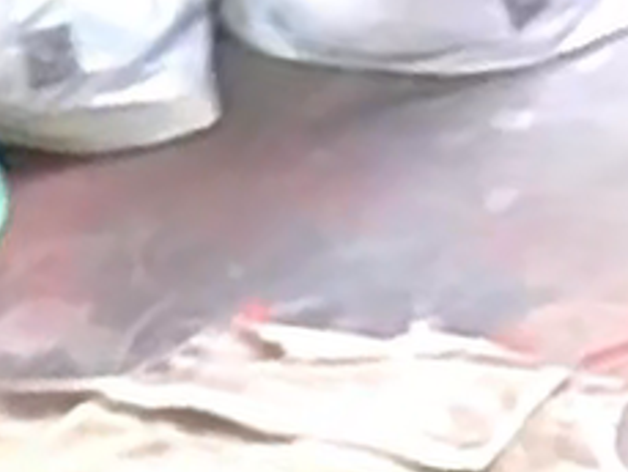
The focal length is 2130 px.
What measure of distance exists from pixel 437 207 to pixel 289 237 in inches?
4.02

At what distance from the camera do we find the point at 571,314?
124.4 cm

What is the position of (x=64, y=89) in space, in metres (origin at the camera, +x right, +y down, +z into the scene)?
(-0.169, -0.100, 1.453)

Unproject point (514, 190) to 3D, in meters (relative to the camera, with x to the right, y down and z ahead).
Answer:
(0.131, -0.029, 1.386)

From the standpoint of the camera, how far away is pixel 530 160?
1.418 m

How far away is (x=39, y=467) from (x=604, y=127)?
490 millimetres

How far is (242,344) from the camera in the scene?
124.3cm

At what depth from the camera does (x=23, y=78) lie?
1.444 metres

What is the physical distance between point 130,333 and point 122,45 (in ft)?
0.865

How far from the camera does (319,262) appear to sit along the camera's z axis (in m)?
1.306

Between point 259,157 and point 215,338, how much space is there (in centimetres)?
21.1

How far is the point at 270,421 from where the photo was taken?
3.837 feet

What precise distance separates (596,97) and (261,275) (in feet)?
1.036

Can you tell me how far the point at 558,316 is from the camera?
124.1 centimetres

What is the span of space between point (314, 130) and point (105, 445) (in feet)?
1.183

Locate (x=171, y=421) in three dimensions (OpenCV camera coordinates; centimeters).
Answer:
(-7.7, 10.1, 117.5)

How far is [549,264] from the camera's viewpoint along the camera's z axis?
4.234ft

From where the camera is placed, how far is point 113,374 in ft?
4.003
